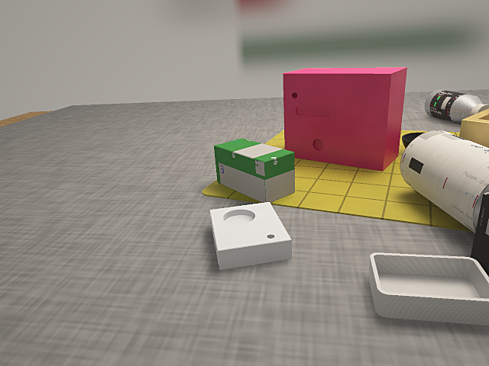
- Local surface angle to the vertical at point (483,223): 0 degrees
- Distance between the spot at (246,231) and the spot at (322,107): 241 millimetres
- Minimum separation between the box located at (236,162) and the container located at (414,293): 143 millimetres
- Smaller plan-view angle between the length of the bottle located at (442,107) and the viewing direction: 9 degrees
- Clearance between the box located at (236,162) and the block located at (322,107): 86 millimetres
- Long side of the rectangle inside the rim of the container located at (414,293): 64 millimetres
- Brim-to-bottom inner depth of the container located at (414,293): 15 millimetres
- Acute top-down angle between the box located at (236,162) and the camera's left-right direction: 52 degrees
